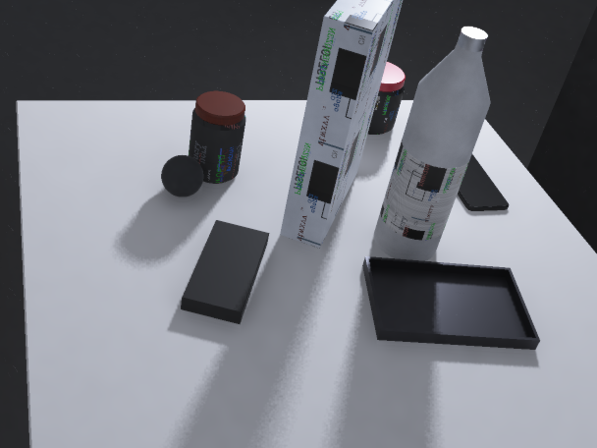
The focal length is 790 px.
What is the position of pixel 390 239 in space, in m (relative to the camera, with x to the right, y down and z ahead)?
(0.121, 0.020, 1.035)

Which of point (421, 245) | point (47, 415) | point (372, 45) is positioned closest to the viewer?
point (47, 415)

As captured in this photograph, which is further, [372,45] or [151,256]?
[151,256]

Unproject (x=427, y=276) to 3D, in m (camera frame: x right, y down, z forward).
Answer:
(0.168, 0.068, 1.024)

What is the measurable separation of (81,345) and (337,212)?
0.41m

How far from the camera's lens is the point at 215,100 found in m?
1.06

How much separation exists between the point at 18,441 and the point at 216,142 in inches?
30.36

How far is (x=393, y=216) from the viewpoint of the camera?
1017 mm

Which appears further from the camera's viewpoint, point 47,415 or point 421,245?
point 421,245

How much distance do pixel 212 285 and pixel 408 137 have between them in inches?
11.68

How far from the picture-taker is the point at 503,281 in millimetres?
1042

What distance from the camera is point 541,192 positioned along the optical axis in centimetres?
123.4

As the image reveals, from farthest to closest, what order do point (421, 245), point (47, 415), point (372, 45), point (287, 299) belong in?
1. point (421, 245)
2. point (287, 299)
3. point (372, 45)
4. point (47, 415)

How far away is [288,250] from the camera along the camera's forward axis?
40.26 inches

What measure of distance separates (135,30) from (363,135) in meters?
1.91

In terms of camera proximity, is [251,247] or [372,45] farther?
[251,247]

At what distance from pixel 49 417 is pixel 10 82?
1863 mm

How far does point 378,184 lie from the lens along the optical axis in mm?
1175

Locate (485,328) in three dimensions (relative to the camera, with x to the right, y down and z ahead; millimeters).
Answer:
(230, 128, 966)

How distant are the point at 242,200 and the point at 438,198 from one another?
274 millimetres

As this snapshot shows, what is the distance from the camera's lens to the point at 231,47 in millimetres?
2826

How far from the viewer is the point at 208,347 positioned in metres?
0.87

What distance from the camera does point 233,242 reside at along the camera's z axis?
985mm
